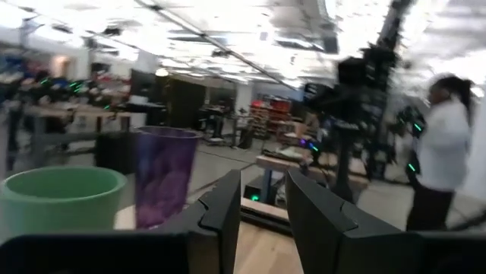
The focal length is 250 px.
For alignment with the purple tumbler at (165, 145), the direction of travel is left.
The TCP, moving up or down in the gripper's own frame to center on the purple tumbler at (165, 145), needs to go 6.1 centimetres down.
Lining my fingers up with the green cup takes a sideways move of 16.6 centimetres to the left.
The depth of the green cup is 24.1 centimetres.
